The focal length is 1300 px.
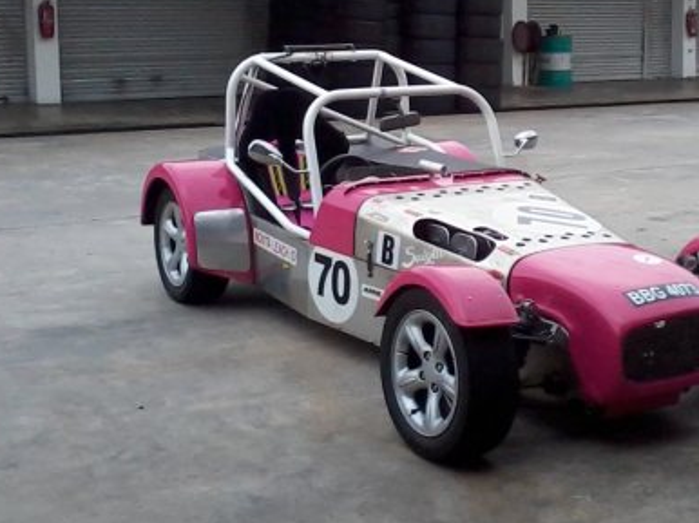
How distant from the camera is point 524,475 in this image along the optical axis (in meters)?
4.47

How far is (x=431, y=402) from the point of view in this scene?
4634 mm

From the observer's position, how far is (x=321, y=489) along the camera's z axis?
4375 mm

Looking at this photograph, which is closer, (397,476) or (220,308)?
(397,476)

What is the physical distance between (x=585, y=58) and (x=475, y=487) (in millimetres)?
20016

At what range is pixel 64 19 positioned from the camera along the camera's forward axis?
18438 millimetres

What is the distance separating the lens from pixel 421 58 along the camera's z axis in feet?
59.0

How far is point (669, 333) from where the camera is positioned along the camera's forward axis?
15.0 ft

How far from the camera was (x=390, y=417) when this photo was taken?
16.5 feet

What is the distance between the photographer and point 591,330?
4494 millimetres

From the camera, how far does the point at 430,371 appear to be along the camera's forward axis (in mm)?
4631

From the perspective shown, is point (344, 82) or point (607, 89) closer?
point (344, 82)

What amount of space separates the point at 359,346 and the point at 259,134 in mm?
1422

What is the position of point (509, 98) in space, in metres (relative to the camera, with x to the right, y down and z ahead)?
(2.40, -2.44, 19.27)

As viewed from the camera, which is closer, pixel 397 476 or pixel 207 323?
pixel 397 476

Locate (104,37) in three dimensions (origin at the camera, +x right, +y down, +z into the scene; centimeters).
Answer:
(-351, -322, 1879)

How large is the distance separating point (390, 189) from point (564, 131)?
968cm

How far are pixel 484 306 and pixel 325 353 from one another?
1672mm

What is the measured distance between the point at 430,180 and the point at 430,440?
66.7 inches

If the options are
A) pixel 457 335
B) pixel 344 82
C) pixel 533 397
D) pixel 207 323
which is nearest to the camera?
pixel 457 335

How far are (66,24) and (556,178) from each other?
32.1ft

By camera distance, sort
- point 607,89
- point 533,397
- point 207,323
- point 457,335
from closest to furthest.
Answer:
point 457,335
point 533,397
point 207,323
point 607,89

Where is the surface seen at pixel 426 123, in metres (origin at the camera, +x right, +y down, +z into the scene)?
(0.96, -1.71, 16.09)
